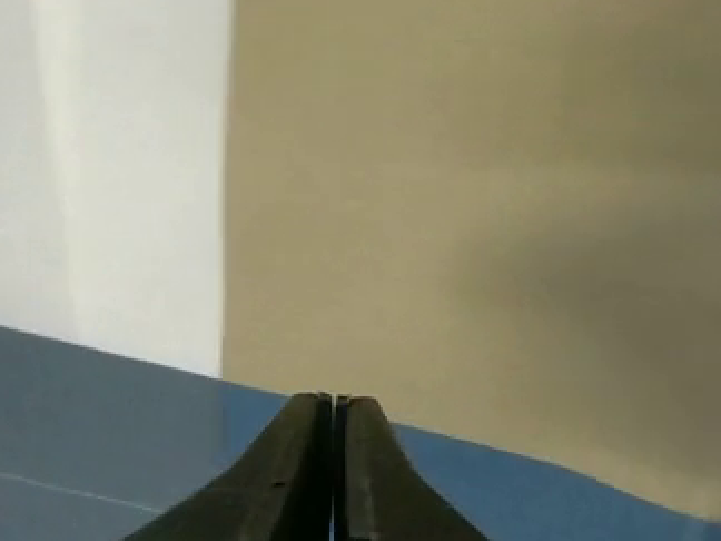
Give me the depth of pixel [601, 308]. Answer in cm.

19.1cm, roughly.

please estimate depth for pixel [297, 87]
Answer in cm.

The depth is 19.1cm.

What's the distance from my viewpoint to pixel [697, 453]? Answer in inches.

Roughly 7.8in.

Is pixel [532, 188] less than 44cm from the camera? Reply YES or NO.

YES

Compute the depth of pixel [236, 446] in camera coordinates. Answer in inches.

The camera is 9.5in from pixel [236, 446].

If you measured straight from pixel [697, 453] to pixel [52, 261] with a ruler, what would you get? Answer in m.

approx 0.169m

